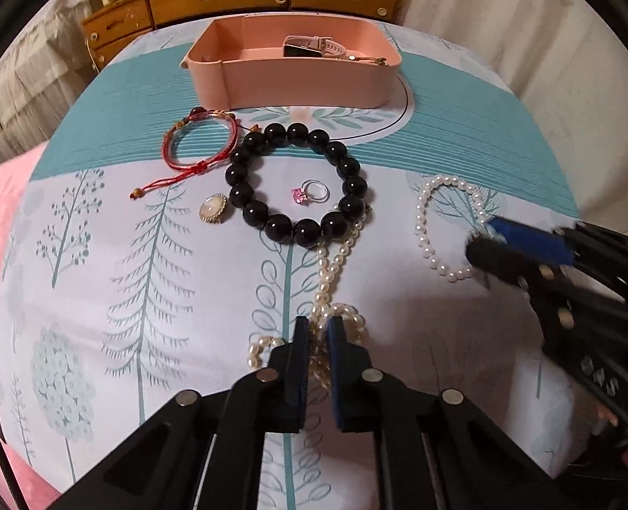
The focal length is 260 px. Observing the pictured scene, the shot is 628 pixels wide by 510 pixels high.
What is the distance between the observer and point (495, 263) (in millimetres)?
109

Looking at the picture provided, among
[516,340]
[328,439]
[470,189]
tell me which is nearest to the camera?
[328,439]

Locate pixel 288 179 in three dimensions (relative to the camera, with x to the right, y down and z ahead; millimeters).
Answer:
(-17, -49, 162)

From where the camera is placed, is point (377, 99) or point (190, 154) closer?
point (190, 154)

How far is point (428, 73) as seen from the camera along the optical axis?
24.0 centimetres

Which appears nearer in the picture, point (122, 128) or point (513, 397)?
point (513, 397)

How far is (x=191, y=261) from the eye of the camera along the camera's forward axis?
0.138m

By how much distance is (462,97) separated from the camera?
0.228m

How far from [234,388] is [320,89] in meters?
0.203

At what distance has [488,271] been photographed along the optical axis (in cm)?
11.8

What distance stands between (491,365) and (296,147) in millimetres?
200

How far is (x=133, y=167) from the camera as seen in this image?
159 millimetres

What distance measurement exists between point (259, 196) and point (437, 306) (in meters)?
0.127

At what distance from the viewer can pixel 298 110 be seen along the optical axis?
0.188m

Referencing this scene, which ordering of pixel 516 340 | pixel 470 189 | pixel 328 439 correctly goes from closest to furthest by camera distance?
pixel 328 439
pixel 516 340
pixel 470 189

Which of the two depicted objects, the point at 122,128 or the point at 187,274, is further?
the point at 122,128

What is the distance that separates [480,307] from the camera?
14.2cm

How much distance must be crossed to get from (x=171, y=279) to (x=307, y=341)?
0.290ft

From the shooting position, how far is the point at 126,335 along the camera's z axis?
0.119 metres

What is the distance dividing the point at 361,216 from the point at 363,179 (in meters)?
0.024

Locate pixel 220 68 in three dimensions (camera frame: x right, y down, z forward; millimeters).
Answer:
(-67, -134, 142)

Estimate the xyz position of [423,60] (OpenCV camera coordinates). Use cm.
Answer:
(14.8, -26.3, 25.5)

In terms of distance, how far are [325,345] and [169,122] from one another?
8.39 inches
